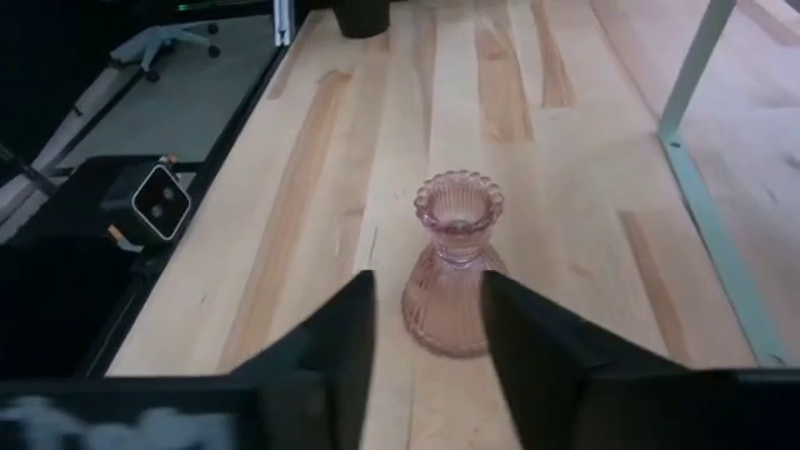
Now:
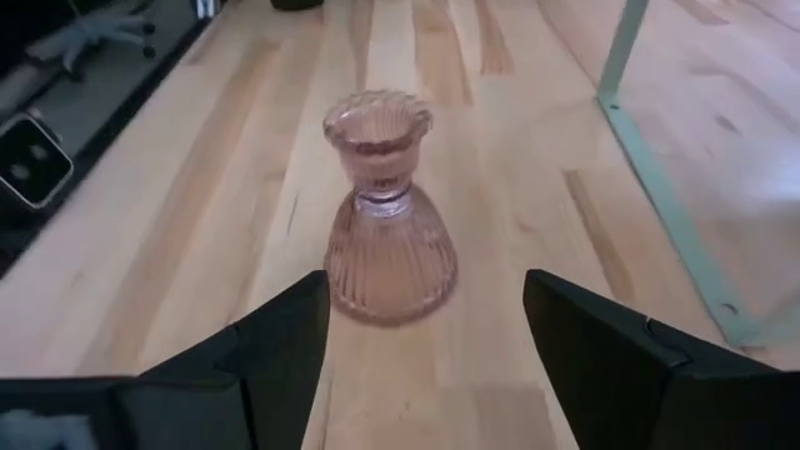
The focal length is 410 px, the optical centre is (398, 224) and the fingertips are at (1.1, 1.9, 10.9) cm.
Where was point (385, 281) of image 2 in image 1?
[456, 319]
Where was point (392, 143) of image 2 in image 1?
[473, 227]
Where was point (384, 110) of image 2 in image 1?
[464, 191]
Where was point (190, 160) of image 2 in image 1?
[281, 195]
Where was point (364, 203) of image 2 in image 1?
[443, 258]
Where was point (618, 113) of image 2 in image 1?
[678, 151]
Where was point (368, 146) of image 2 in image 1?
[453, 230]
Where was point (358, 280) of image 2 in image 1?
[433, 316]
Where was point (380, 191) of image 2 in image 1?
[459, 253]
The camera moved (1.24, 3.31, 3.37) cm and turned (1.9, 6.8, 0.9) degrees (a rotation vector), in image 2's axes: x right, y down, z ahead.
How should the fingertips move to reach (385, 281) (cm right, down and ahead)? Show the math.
Match in image 1: (456, 319)
Lens distortion: small
With the camera's turn undone = (456, 319) rotated by (-1.9, -6.8, -0.9) degrees = (409, 332)
Disparity in y = 332 − 281 = 51 px
Pixels from centre = 332 − 224 = 108 px
Depth = (focal length × move down − pixels from centre × move ahead) ÷ disparity = (410 × 3.31 − 108 × 3.37) ÷ 51 = (1357.1 − 363.96) ÷ 51 = 993.14 ÷ 51 = 19.5 cm
Right of the camera = (x − centre x) × depth ÷ focal length = (385 − 398) × 19.5 ÷ 410 = -0.6 cm
Down from the camera = (y − centre y) × depth ÷ focal length = (281 − 224) × 19.5 ÷ 410 = 2.7 cm
From the fingertips = (right, down, depth) − fingertips = (-0.6, 2.7, 19.5) − (1.1, 1.9, 10.9) = (-1.7, 0.8, 8.6) cm
Between the fingers? no
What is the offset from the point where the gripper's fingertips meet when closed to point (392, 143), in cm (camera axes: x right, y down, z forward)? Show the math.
Match in image 1: (473, 227)
Lens distortion: small
With the camera's turn undone = (473, 227) rotated by (-1.9, -6.8, -0.9) degrees = (424, 240)
Disparity in y = 240 − 143 = 97 px
Pixels from centre = 240 − 224 = 16 px
Depth = (focal length × move down − pixels from centre × move ahead) ÷ disparity = (410 × 3.31 − 16 × 3.37) ÷ 97 = (1357.1 − 53.92) ÷ 97 = 1303.18 ÷ 97 = 13.4 cm
Right of the camera = (x − centre x) × depth ÷ focal length = (392 − 398) × 13.4 ÷ 410 = -0.2 cm
Down from the camera = (y − centre y) × depth ÷ focal length = (143 − 224) × 13.4 ÷ 410 = -2.6 cm
From the fingertips = (right, down, depth) − fingertips = (-0.2, -2.6, 13.4) − (1.1, 1.9, 10.9) = (-1.3, -4.5, 2.5) cm
Between the fingers? no
